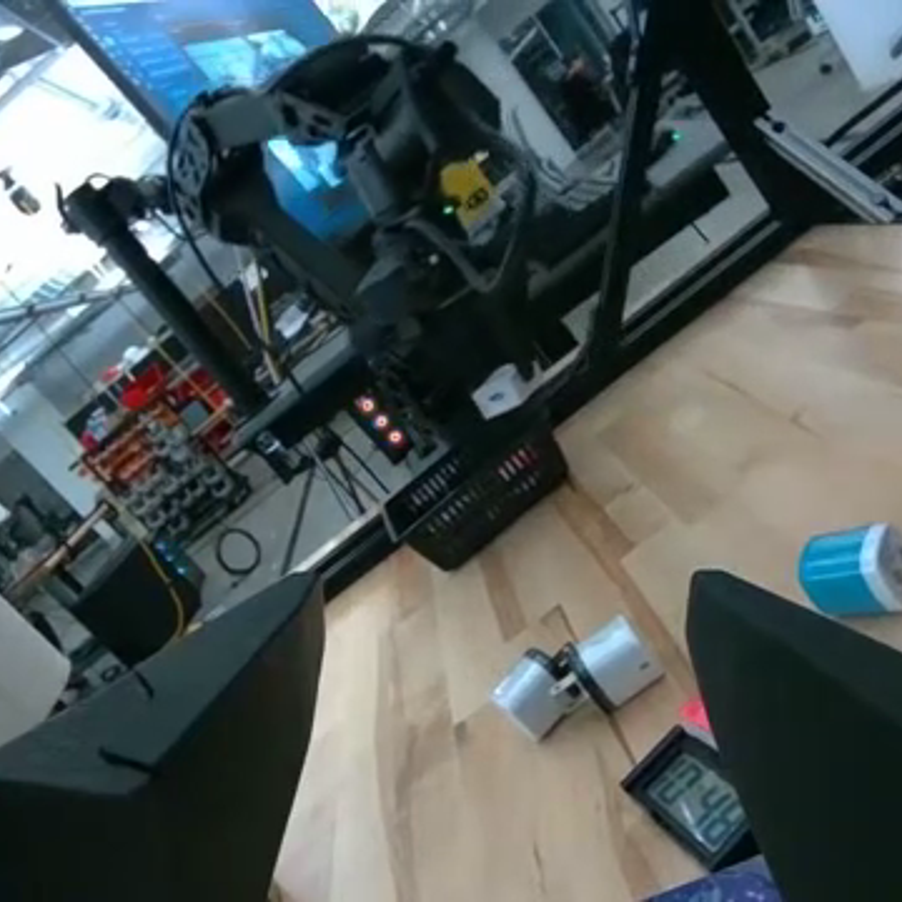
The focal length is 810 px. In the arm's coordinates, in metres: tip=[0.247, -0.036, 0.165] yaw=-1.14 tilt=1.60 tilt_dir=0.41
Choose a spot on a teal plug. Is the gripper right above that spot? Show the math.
Teal plug: at (865, 570)
Where the gripper would land: below the image
Gap right in the image ≈ 0.066 m
Gap up in the image ≈ 0.182 m
Image right, in the arm's axes = (cos(yaw), sin(yaw)) = (cos(-1.14), sin(-1.14)) = (0.418, -0.909)
Image up, in the arm's axes = (-sin(yaw), cos(yaw)) = (0.909, 0.418)
Move = gap right * image right + gap up * image up = 0.066 * (0.418, -0.909) + 0.182 * (0.909, 0.418) = (0.193, 0.016) m
Goal = tip + move = (0.247, -0.036) + (0.193, 0.016) = (0.440, -0.020) m
Length of the move = sqrt(0.193^2 + 0.016^2) = 0.194 m
Lined up (within 0.02 m)? 0.194 >= 0.02, so no
